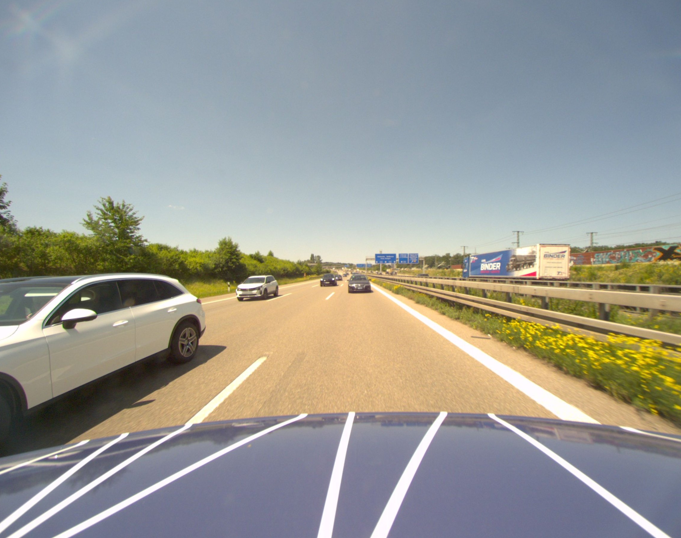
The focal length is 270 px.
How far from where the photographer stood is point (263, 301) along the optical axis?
18255mm

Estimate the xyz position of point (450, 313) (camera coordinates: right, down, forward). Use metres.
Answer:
(3.93, 1.59, 9.36)

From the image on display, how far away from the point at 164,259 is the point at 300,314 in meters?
26.8

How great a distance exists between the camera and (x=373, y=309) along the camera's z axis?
11964 millimetres

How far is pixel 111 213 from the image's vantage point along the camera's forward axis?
25780 mm

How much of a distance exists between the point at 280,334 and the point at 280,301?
9.70m

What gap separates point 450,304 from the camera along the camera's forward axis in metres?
11.2

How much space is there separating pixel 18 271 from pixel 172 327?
24348mm

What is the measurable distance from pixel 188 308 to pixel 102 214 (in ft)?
96.4

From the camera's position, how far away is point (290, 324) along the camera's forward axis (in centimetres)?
916

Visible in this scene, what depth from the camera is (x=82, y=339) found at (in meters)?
3.28

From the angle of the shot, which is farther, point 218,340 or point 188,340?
point 218,340

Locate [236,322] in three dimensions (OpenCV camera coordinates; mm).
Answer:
(-3702, 1953, 9938)

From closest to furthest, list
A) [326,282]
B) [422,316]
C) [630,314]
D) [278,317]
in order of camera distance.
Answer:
[630,314] < [422,316] < [278,317] < [326,282]

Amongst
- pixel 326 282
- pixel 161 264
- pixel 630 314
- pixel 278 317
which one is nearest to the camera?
pixel 630 314

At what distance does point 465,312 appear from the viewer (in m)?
9.76

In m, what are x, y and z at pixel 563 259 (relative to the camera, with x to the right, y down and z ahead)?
(16.78, -0.70, 19.66)

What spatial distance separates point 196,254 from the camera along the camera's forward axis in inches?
1600

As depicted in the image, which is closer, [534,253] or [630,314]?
[630,314]

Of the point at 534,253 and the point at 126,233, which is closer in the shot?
the point at 534,253

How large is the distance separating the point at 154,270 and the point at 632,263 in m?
57.1

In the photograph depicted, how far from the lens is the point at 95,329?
3283 mm

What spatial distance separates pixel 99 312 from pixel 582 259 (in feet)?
87.6
